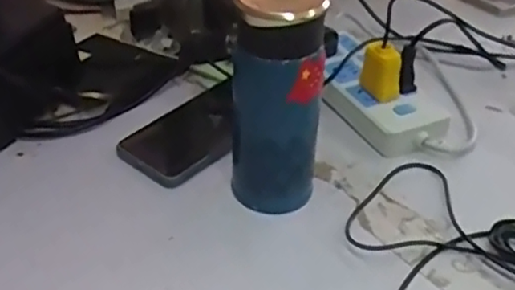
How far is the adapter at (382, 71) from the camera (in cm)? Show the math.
Endpoints: (381, 40), (379, 102)
Actual span ≈ 5.4 cm
Apparent span = √((381 − 379)² + (102 − 40)²) = 62 px
Focal length ≈ 610 px
Depth = focal length × actual span ÷ apparent span = 610 × 5.4 ÷ 62 = 53.1 cm
